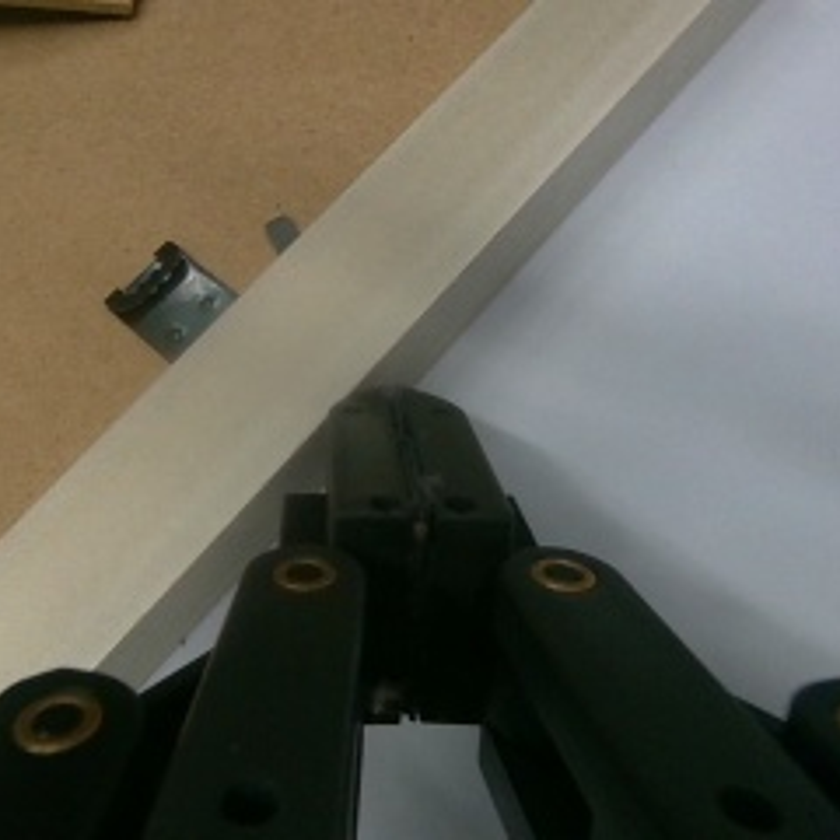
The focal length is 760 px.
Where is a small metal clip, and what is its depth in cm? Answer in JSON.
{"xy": [173, 302], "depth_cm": 15.0}
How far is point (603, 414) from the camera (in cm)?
14.0
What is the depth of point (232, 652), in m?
0.06
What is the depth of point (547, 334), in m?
0.14
